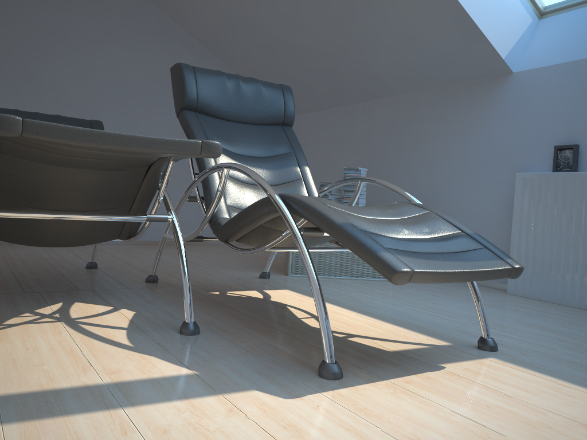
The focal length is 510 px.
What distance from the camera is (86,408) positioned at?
3.96ft

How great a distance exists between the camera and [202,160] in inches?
100

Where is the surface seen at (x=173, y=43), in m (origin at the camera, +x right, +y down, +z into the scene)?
(-1.21, -1.78, 5.13)

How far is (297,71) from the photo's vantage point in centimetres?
487

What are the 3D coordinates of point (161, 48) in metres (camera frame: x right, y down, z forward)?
(-1.32, -1.70, 5.06)

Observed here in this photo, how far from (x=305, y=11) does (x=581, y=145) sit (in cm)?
221

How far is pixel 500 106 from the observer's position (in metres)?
3.59

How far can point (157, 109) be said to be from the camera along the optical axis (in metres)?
5.08

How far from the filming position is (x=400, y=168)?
437 centimetres

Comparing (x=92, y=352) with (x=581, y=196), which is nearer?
(x=92, y=352)

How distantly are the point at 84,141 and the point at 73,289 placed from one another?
1510 mm

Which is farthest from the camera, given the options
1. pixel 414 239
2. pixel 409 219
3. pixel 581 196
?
pixel 581 196

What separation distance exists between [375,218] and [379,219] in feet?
0.10

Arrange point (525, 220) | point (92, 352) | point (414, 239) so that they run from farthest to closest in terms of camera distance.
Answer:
point (525, 220), point (414, 239), point (92, 352)

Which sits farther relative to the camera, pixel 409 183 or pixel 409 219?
pixel 409 183

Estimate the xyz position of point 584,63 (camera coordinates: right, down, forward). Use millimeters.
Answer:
(1778, -955, 3107)

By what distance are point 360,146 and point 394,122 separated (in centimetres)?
47

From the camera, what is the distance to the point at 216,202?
2.25 metres

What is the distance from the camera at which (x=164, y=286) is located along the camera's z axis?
287 cm

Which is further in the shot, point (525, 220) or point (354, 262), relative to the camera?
point (354, 262)

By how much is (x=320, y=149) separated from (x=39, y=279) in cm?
324

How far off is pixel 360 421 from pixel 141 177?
1352mm

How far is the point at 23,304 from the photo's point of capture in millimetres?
2219
